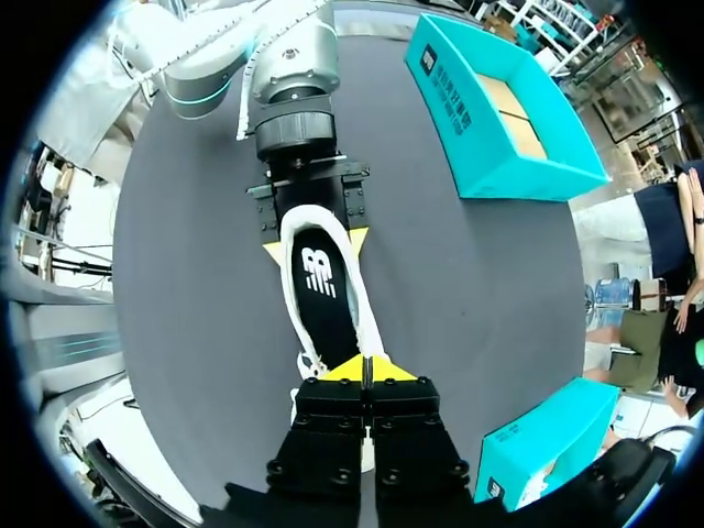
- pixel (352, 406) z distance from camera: 7 cm
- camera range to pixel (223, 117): 29 cm
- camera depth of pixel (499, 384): 31 cm
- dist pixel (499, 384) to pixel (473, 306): 15 cm
